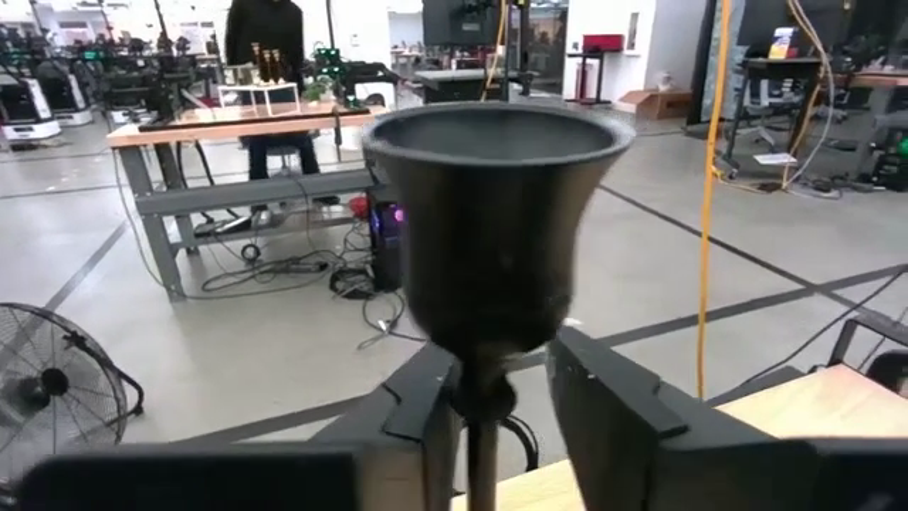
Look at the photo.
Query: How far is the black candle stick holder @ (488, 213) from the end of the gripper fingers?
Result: My estimate: 5.0 cm.
